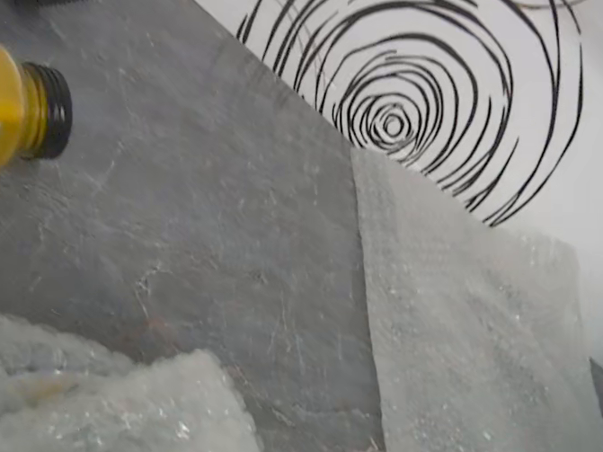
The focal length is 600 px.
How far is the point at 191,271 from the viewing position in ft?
1.067

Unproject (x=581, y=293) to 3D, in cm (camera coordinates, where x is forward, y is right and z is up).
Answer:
(62.2, 28.2, -6.6)

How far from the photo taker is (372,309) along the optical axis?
16.38 inches

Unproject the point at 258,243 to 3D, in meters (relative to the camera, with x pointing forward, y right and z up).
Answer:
(0.375, -0.028, -0.011)

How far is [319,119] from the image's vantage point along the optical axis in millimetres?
512

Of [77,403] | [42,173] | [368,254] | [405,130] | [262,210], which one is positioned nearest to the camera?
[77,403]

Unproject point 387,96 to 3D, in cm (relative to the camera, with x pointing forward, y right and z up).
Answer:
(54.5, 7.5, 10.4)

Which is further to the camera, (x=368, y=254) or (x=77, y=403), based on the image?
(x=368, y=254)

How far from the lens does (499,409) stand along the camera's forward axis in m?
0.458

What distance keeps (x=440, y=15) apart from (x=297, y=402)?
326mm

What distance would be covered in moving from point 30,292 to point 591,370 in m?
0.561

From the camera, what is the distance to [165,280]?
0.310 meters

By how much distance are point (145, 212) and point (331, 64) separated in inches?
10.53

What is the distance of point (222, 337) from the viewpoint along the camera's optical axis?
315 mm

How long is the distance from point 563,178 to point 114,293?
433 millimetres

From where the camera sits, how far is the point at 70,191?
299mm

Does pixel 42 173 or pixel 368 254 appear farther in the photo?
pixel 368 254

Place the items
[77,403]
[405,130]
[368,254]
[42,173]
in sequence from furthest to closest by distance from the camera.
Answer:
1. [405,130]
2. [368,254]
3. [42,173]
4. [77,403]

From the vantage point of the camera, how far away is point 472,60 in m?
0.520

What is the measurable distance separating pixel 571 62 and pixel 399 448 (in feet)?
1.080

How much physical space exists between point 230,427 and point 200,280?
131mm

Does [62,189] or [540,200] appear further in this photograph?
[540,200]

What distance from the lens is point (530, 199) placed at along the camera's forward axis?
0.578 metres
